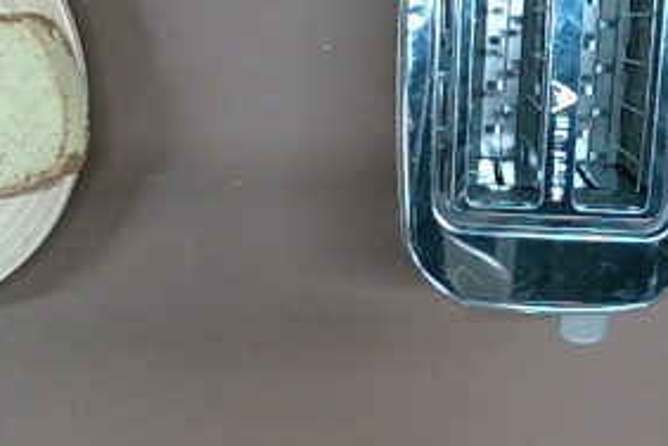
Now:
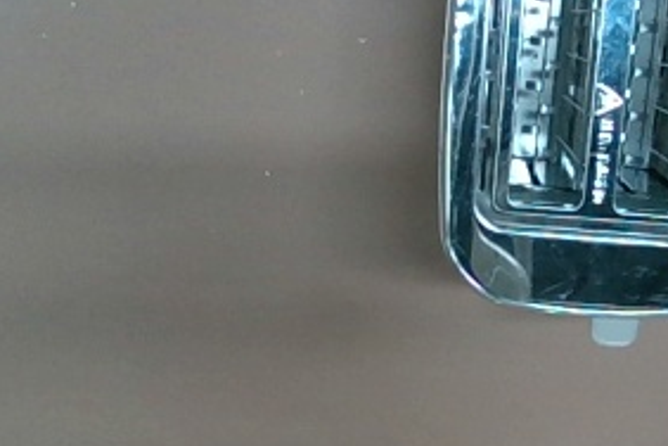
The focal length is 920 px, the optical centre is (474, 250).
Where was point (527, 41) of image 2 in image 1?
[486, 41]
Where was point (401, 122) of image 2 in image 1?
[369, 126]
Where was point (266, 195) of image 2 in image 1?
[237, 204]
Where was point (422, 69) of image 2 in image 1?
[385, 73]
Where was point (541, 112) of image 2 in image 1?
[504, 112]
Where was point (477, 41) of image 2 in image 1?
[429, 43]
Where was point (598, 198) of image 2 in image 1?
[556, 195]
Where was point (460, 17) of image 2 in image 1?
[412, 20]
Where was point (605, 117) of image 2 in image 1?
[560, 114]
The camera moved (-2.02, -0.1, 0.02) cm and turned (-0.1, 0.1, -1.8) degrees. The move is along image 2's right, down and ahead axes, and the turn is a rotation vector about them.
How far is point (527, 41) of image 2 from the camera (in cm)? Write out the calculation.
In image 1: (486, 41)
Lens distortion: small
With the camera's turn undone = (486, 41) rotated by (0.1, -0.1, 1.8) degrees = (491, 40)
Shift in x = 491 - 527 = -36 px
Pixels from centre = 491 - 474 = 17 px
Depth = (focal length * move right - pixels from centre * move ahead) / shift = (920 * (-2.02) - 17 * 0.02) / (-36) = (-1858.4 - 0.34) / (-36) = -1858.74 / (-36) = 51.6 cm
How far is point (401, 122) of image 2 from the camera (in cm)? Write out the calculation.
In image 1: (369, 126)
Lens distortion: small
With the camera's turn undone = (369, 126) rotated by (0.1, -0.1, 1.8) degrees = (371, 121)
Shift in x = 371 - 401 = -30 px
Pixels from centre = 371 - 474 = -103 px
Depth = (focal length * move right - pixels from centre * move ahead) / shift = (920 * (-2.02) - (-103) * 0.02) / (-30) = (-1858.4 - (-2.06)) / (-30) = -1856.34 / (-30) = 61.9 cm
